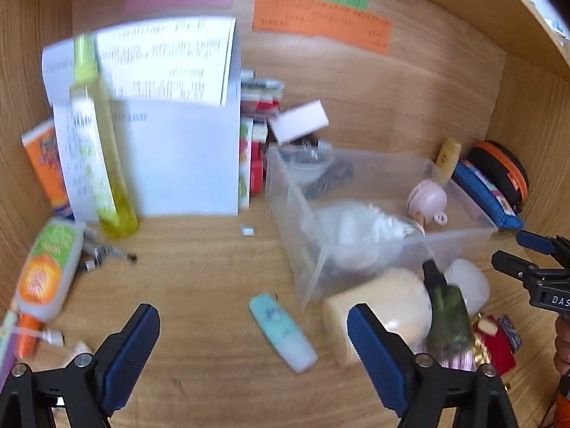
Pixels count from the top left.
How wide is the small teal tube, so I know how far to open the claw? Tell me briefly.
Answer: The width of the small teal tube is 1.0 inches.
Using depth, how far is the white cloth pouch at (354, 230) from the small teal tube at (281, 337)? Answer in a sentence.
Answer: The vector from the white cloth pouch to the small teal tube has a length of 4.5 inches.
